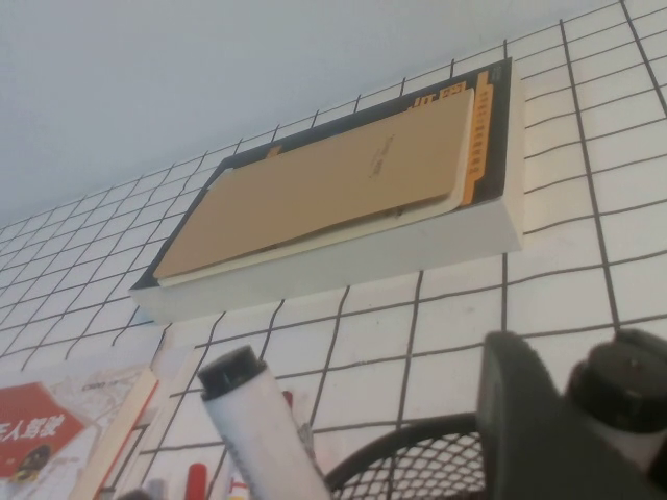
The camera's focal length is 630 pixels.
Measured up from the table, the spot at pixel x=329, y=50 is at 0.051 meters.
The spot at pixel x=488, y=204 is 0.033 meters above the table.
